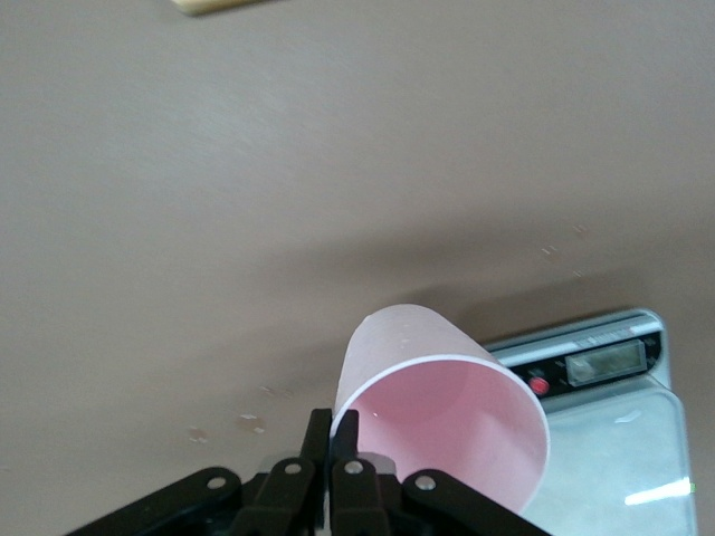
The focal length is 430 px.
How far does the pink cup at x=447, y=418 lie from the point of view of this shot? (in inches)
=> Close to 8.6 in.
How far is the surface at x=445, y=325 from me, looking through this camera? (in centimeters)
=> About 20.0 cm from the camera.
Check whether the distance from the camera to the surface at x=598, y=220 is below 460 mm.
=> yes
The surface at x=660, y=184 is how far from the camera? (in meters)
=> About 0.296 m.
